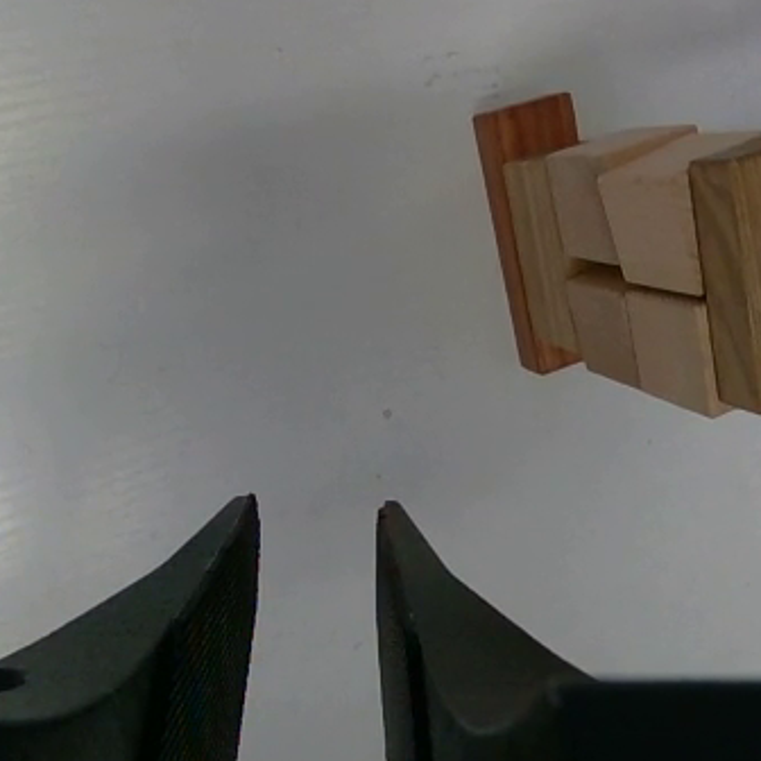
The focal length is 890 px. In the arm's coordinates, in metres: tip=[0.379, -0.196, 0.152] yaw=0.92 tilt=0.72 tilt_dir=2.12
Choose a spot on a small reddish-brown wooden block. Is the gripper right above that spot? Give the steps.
Small reddish-brown wooden block: pixel (540, 127)
Where the gripper would land: (196, 369)
Offset right in the picture: about 0.109 m
Offset up in the picture: about 0.077 m
Picture right, in the arm's axes = (cos(yaw), sin(yaw)) = (cos(0.92), sin(0.92)) = (0.606, 0.796)
Picture up, in the arm's axes = (-sin(yaw), cos(yaw)) = (-0.796, 0.606)
Move = offset right * picture right + offset up * picture up = 0.109 * (0.606, 0.796) + 0.077 * (-0.796, 0.606) = (0.005, 0.133) m
Target = tip + move = (0.379, -0.196) + (0.005, 0.133) = (0.384, -0.063) m
Distance to move = sqrt(0.005^2 + 0.133^2) = 0.133 m
Lined up (within 0.02 m)? 0.133 >= 0.02, so no
